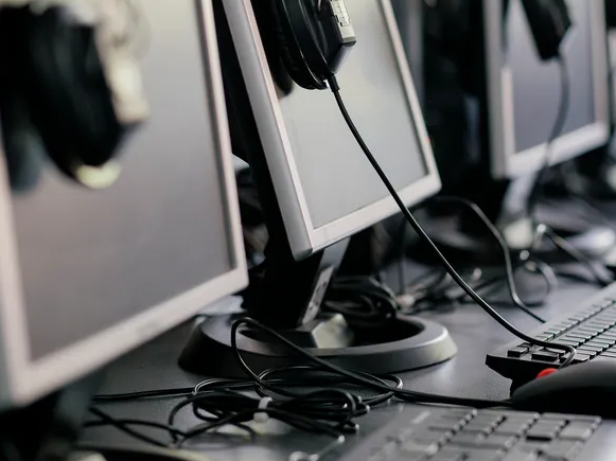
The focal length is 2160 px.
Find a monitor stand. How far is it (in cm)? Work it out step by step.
Pixel: (310, 326)
Opposite edges: (198, 324), (453, 339)
Apparent span = sqrt((453 - 198)**2 + (339 - 324)**2) = 255 px
True span ~ 19.1 cm
Distance from the camera = focal length * true span / apparent span = 2160 * 19.1 / 255 = 161.8 cm
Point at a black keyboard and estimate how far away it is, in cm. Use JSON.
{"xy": [488, 459], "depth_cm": 137.1}
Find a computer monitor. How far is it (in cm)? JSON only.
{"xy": [303, 118], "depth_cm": 158.2}
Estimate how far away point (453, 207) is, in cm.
204.2
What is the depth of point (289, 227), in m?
1.537
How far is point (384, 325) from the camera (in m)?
1.682
